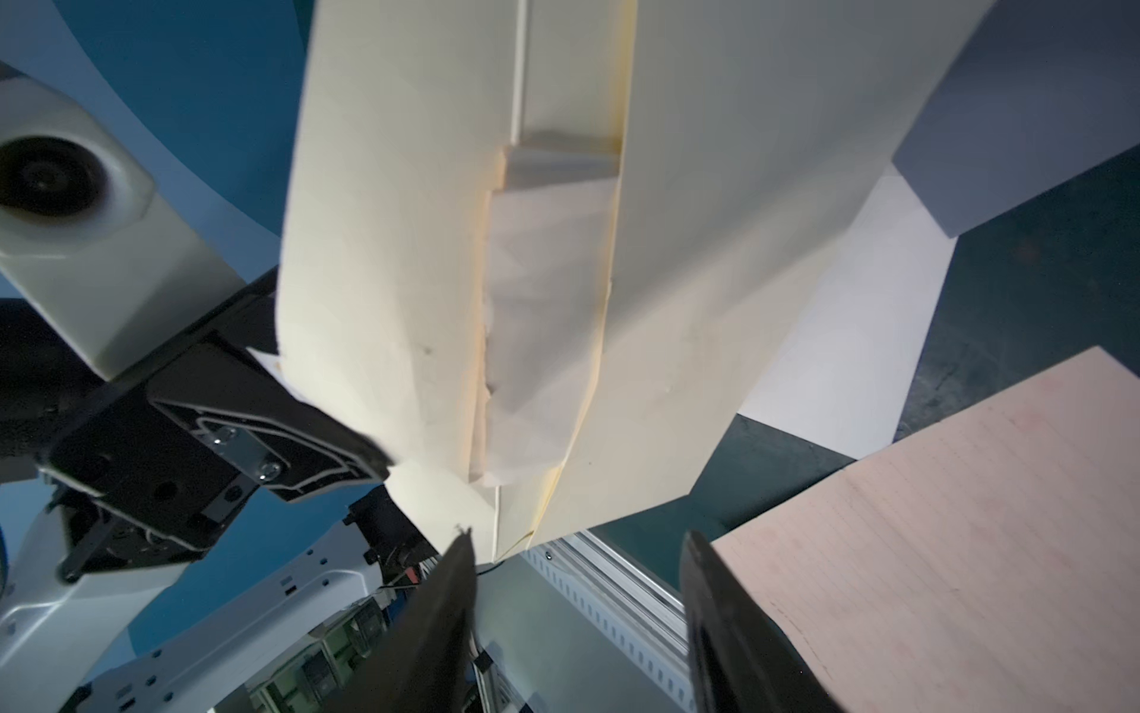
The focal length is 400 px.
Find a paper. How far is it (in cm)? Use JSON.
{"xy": [833, 387], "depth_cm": 20.1}
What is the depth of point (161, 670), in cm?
31.1
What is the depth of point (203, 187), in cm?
48.9
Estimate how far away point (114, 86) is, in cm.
41.8
